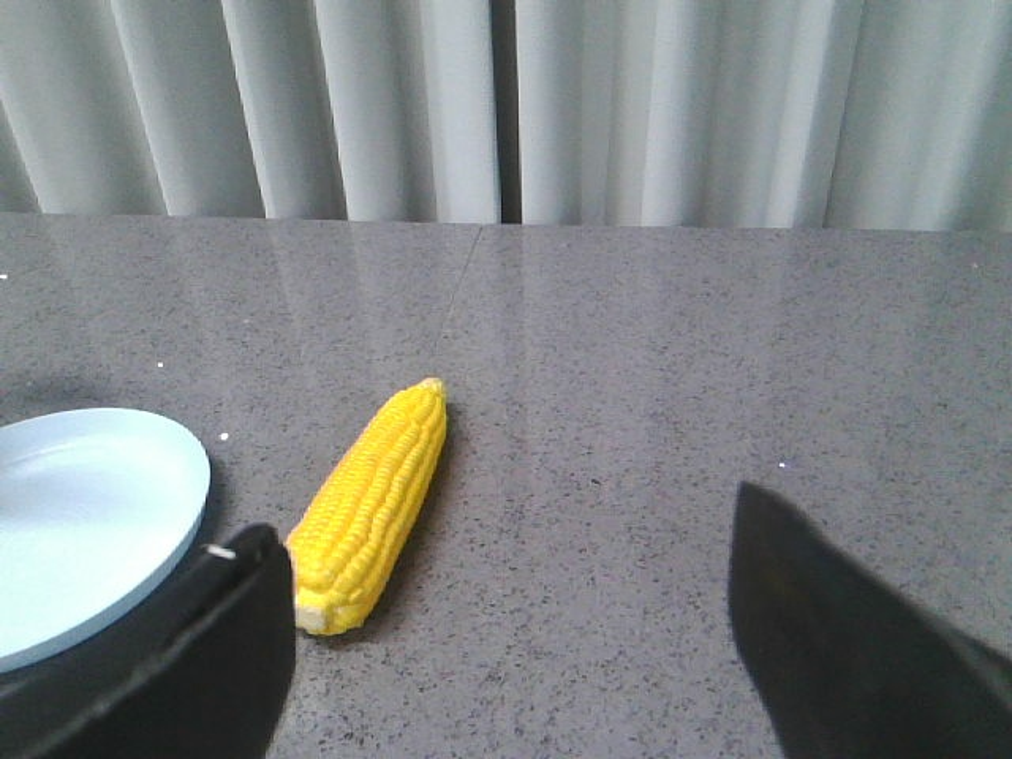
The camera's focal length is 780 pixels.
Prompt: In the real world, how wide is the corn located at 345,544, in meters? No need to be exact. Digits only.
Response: 0.05

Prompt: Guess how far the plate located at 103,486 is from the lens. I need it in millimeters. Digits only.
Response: 447

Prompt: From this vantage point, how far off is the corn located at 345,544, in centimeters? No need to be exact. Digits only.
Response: 35

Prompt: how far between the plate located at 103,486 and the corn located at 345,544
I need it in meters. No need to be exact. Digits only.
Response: 0.19

